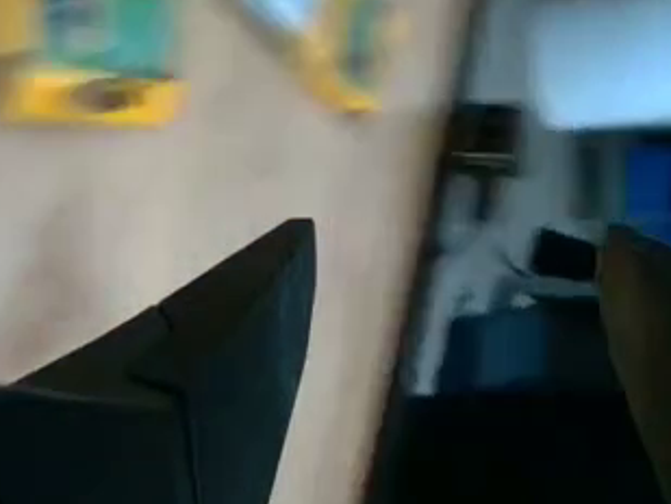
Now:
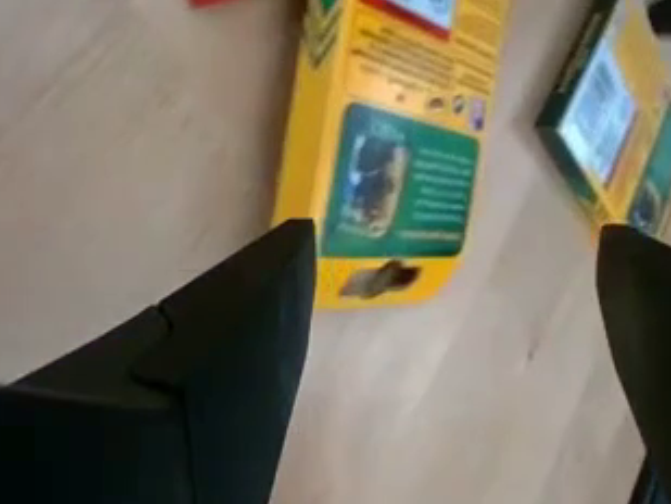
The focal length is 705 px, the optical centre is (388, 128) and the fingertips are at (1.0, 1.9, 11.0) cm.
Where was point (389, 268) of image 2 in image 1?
[109, 90]
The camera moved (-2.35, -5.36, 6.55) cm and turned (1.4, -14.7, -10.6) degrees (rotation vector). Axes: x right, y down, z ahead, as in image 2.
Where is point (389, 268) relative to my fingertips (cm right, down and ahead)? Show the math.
Same point in image 1: (109, 90)
Lens distortion: small
Without the rotation = (109, 90) rotated by (-1.4, 14.7, 10.6) degrees = (311, 78)
Shift in y = 78 − 268 = -190 px
Pixels from centre = 78 − 128 = -50 px
Depth = (focal length × move down − pixels from centre × move ahead) / shift = (705 × (-5.36) − (-50) × 6.55) / (-190) = (-3778.8 − (-327.5)) / (-190) = -3451.3 / (-190) = 18.2 cm
Right of the camera = (x − centre x) × depth / focal length = (389 − 388) × 18.2 / 705 = 0.0 cm
Down from the camera = (y − centre y) × depth / focal length = (268 − 128) × 18.2 / 705 = 3.6 cm
Offset = (right, down, depth) − fingertips = (0.0, 3.6, 18.2) − (1.0, 1.9, 11.0) = (-1.0, 1.7, 7.2) cm
Is that point where the fingertips would close? no
